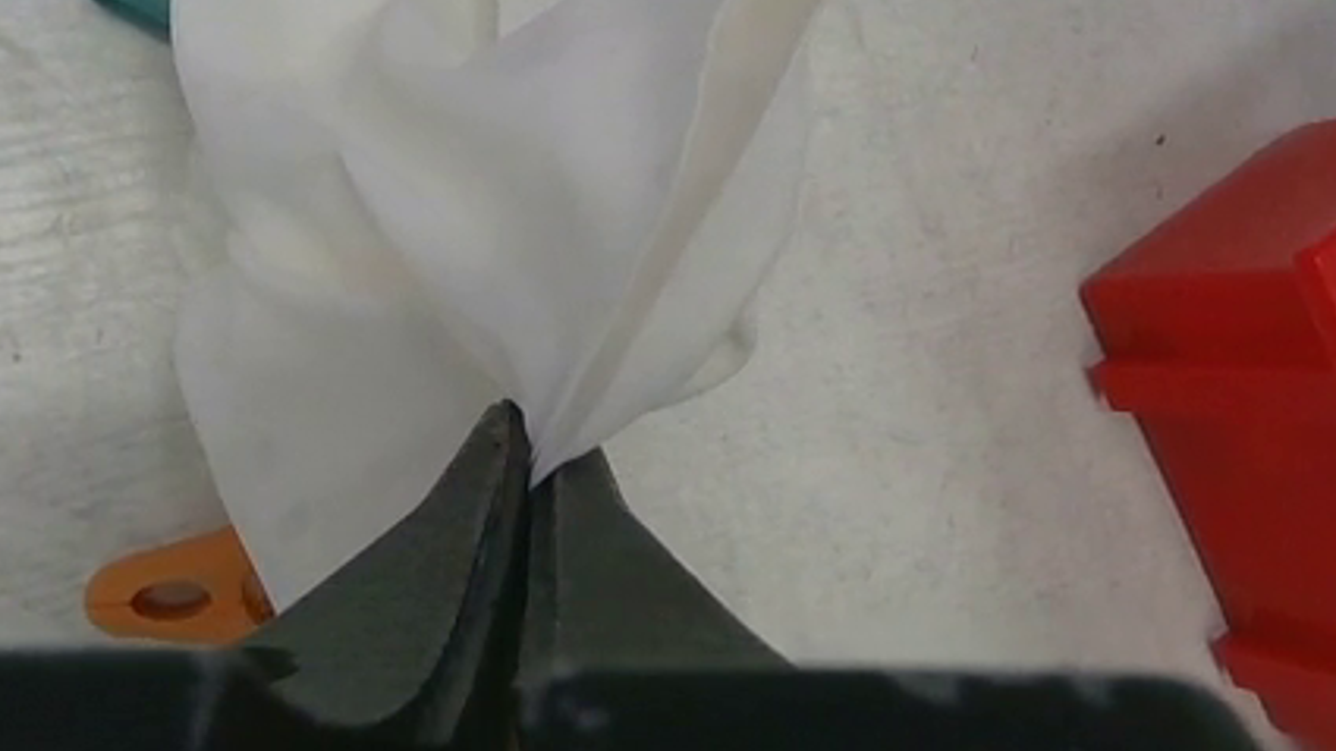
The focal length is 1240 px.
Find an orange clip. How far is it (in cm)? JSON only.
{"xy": [190, 589], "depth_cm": 23.3}
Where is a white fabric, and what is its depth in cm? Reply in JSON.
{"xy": [495, 186], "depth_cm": 16.1}
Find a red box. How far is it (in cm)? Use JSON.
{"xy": [1236, 328], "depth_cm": 28.5}
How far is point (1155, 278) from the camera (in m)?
0.304
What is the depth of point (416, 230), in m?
0.167
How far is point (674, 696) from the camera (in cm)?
3.3
